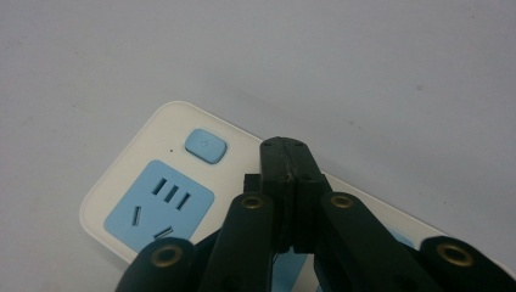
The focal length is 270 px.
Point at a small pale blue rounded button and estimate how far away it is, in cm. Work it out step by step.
Pixel: (207, 145)
Opposite edges: (189, 136), (223, 155)
Apparent size = √((223 − 189)² + (155 − 136)²) = 39 px
True size ≈ 1.8 cm
Depth = focal length × true size / apparent size = 270 × 1.8 / 39 = 12.5 cm
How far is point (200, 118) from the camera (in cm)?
12.3
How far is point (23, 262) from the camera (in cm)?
12.7
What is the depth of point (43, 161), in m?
0.15
